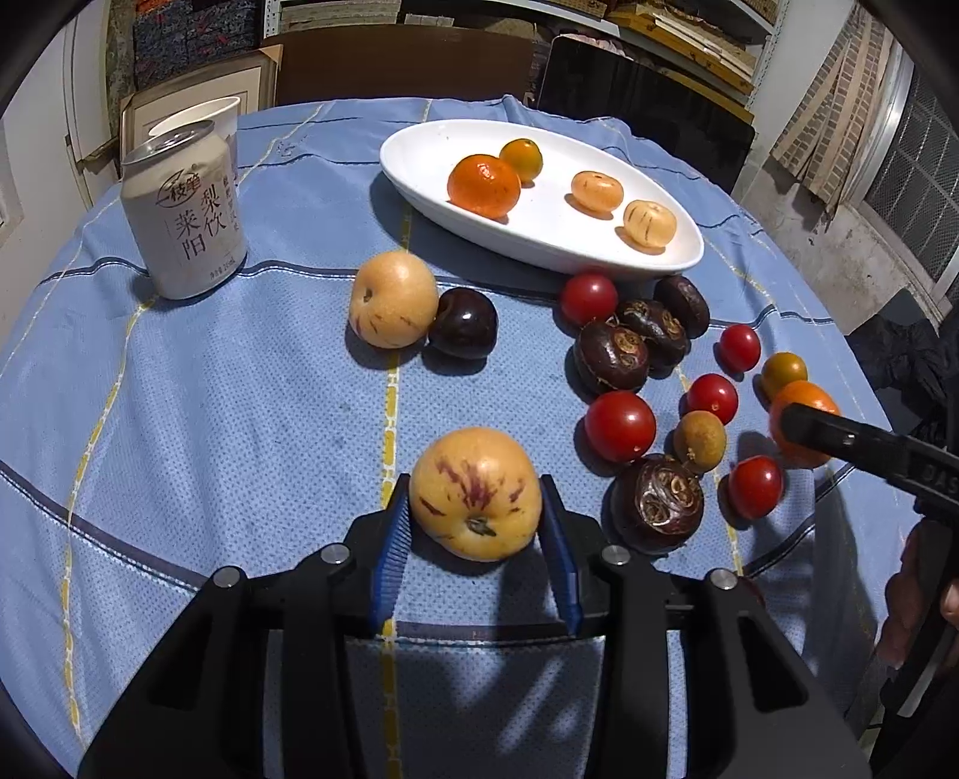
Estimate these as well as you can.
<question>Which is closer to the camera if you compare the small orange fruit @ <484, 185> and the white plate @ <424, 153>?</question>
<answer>small orange fruit</answer>
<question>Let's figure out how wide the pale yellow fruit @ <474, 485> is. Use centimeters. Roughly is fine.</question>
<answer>4</answer>
